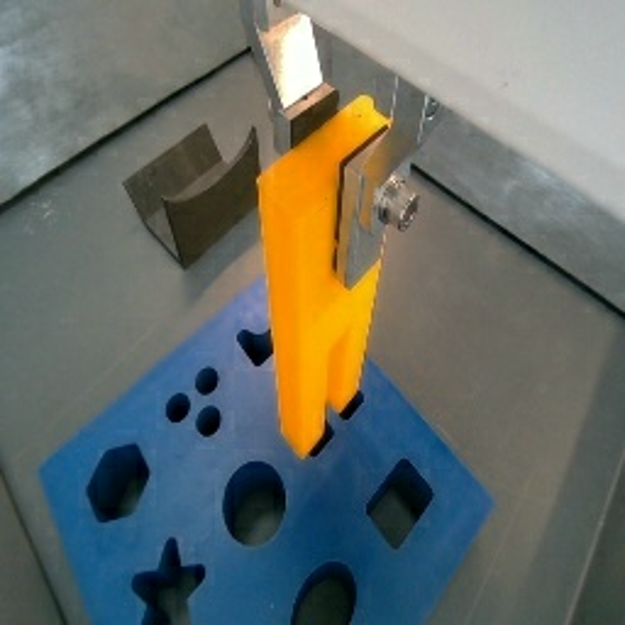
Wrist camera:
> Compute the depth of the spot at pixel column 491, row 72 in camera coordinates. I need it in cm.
7
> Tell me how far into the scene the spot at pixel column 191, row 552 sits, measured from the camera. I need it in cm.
24
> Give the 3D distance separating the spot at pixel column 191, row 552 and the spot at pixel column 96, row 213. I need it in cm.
35
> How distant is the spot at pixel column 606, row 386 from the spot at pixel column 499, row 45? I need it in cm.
39
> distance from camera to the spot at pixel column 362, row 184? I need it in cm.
11
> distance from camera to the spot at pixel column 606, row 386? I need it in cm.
35
